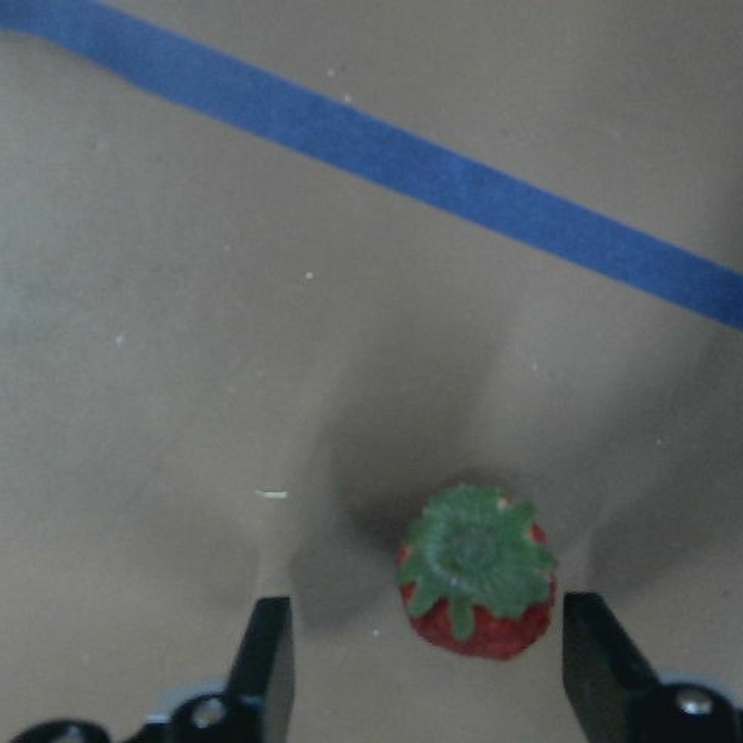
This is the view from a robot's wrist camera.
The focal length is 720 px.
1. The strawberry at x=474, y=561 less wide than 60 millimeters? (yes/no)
Yes.
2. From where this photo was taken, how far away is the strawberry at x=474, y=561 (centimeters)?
Maybe 13.9 centimeters.
